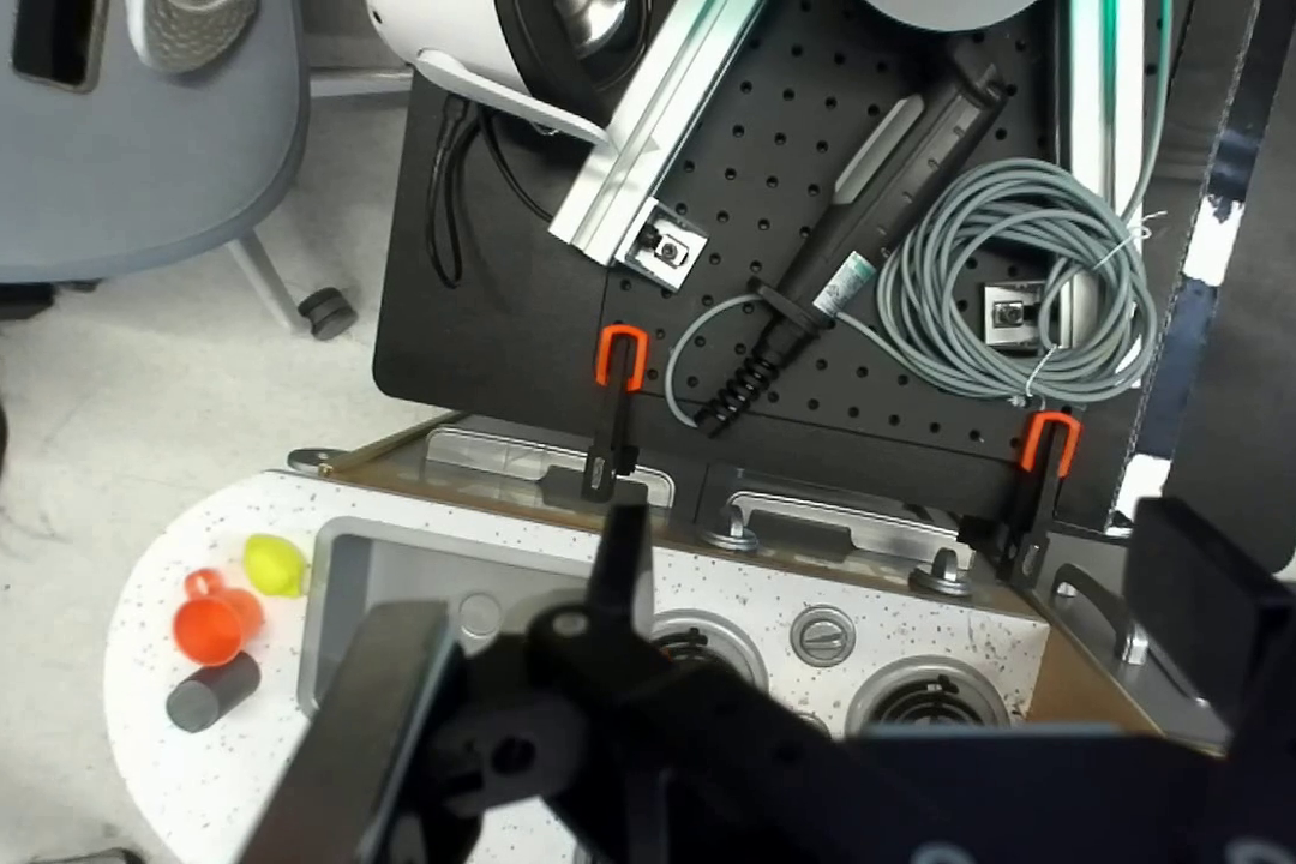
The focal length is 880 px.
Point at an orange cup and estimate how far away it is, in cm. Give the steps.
Location: (220, 616)
Edges: (185, 603), (245, 641)
Apparent span = sqrt((245 - 185)^2 + (641 - 603)^2) = 71 px
Actual span: about 5.4 cm
Depth = focal length * actual span / apparent span = 880 * 5.4 / 71 = 66.9 cm
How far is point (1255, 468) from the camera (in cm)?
55.8
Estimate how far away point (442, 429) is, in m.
0.829
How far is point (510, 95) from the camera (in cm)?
43.0
